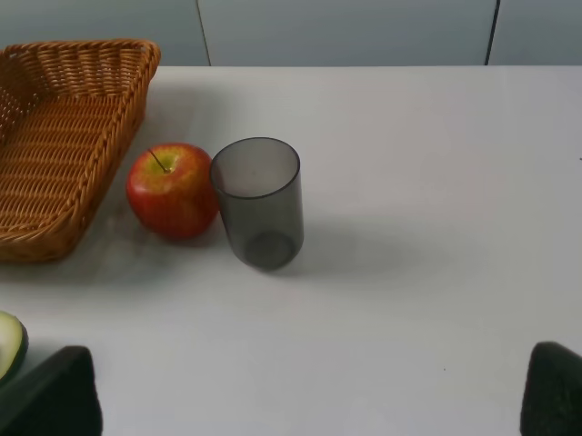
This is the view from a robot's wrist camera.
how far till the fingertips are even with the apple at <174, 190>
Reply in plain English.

Close to 0.319 m.

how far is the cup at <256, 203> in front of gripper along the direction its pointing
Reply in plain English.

Roughly 0.263 m.

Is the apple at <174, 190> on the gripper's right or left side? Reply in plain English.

Looks like left.

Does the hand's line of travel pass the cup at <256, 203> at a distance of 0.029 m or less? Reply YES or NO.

NO

